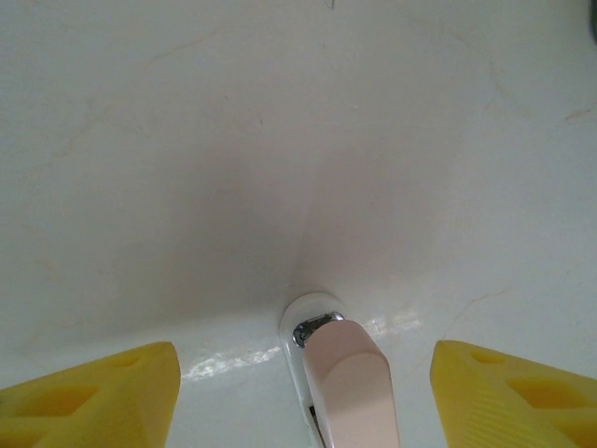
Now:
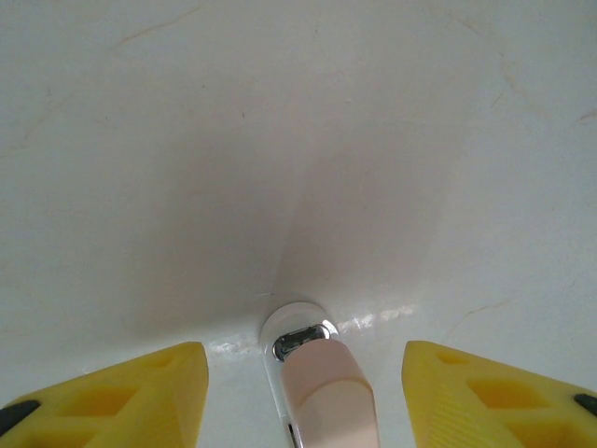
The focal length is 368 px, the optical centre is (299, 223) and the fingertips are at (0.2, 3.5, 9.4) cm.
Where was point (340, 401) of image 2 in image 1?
[361, 371]
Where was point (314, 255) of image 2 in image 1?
[328, 249]
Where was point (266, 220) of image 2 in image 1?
[282, 218]
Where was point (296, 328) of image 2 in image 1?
[314, 315]
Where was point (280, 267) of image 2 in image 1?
[297, 260]
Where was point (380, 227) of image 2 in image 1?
[386, 222]
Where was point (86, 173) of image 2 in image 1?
[121, 176]
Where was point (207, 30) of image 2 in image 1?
[228, 47]
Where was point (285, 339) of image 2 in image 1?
[304, 326]
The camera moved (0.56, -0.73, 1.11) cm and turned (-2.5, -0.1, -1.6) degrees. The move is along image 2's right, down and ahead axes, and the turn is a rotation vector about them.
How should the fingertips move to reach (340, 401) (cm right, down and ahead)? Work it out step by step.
In image 1: (361, 371)
Lens distortion: small
With the camera's turn undone = (361, 371) rotated by (2.5, 0.1, 1.6) degrees = (357, 354)
Disparity in y = 354 − 401 = -47 px
Pixels from centre = 354 − 223 = 131 px
Depth = (focal length × move down − pixels from centre × move ahead) / disparity = (368 × (-0.73) − 131 × 1.11) / (-47) = (-268.64 − 145.41) / (-47) = -414.05 / (-47) = 8.8 cm
Right of the camera = (x − centre x) × depth / focal length = (340 − 299) × 8.8 / 368 = 1.0 cm
Down from the camera = (y − centre y) × depth / focal length = (401 − 223) × 8.8 / 368 = 4.3 cm
From the fingertips = (right, down, depth) − fingertips = (1.0, 4.3, 8.8) − (0.2, 3.5, 9.4) = (0.8, 0.8, -0.6) cm
If I closed now, would that point be between the fingertips? yes
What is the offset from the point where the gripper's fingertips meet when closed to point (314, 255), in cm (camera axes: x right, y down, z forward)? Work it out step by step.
In image 1: (328, 249)
Lens distortion: small
With the camera's turn undone = (328, 249) rotated by (2.5, 0.1, 1.6) degrees = (328, 234)
Disparity in y = 234 − 255 = -21 px
Pixels from centre = 234 − 223 = 11 px
Depth = (focal length × move down − pixels from centre × move ahead) / disparity = (368 × (-0.73) − 11 × 1.11) / (-21) = (-268.64 − 12.21) / (-21) = -280.85 / (-21) = 13.4 cm
Right of the camera = (x − centre x) × depth / focal length = (314 − 299) × 13.4 / 368 = 0.5 cm
Down from the camera = (y − centre y) × depth / focal length = (255 − 223) × 13.4 / 368 = 1.2 cm
From the fingertips = (right, down, depth) − fingertips = (0.5, 1.2, 13.4) − (0.2, 3.5, 9.4) = (0.3, -2.3, 4.0) cm
If I closed now, would that point be between the fingertips? no
